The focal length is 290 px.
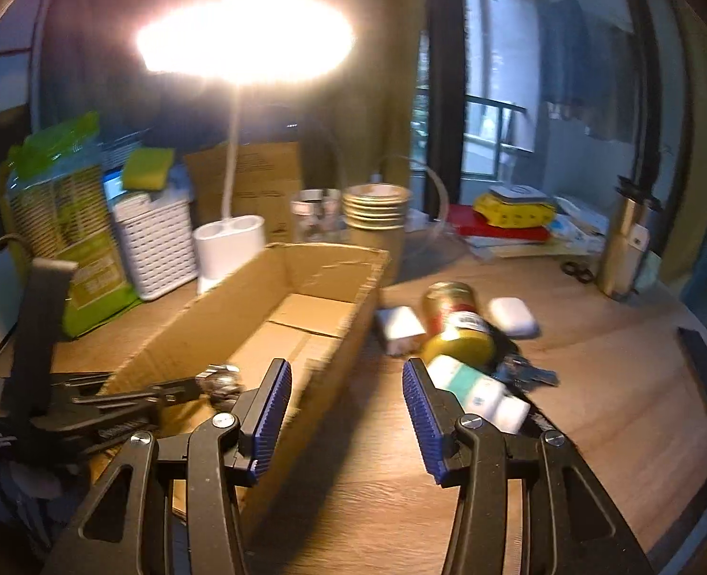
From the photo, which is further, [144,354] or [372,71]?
[372,71]

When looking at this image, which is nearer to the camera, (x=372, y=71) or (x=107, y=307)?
(x=107, y=307)

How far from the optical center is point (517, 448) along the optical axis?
0.211ft

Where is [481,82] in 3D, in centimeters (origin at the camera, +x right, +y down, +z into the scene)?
(111.7, -176.7, 188.8)

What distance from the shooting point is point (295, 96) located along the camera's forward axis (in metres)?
0.377

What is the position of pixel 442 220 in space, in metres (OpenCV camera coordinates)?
(0.164, -0.124, 0.516)

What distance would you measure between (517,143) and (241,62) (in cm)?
237.0

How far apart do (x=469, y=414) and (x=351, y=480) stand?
0.425 feet

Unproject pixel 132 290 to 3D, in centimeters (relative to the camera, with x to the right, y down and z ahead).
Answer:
(-29.7, 0.4, 31.2)

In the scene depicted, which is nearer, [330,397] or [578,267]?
[330,397]

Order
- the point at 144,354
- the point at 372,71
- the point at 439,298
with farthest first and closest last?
the point at 372,71
the point at 439,298
the point at 144,354

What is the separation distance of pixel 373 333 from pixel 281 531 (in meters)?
0.199

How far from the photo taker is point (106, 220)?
10.02 inches

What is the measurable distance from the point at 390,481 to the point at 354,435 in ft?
0.147

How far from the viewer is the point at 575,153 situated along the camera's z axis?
1591 millimetres

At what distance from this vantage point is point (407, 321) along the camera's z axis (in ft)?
0.885

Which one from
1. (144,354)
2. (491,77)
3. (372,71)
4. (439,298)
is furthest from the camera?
(491,77)

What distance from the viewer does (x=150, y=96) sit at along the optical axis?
0.342 meters

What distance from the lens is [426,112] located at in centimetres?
54.1

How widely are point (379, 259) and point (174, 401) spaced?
0.710 ft

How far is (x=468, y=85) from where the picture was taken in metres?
0.462

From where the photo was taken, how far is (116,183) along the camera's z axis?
34.7cm

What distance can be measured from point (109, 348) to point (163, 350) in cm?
15.5
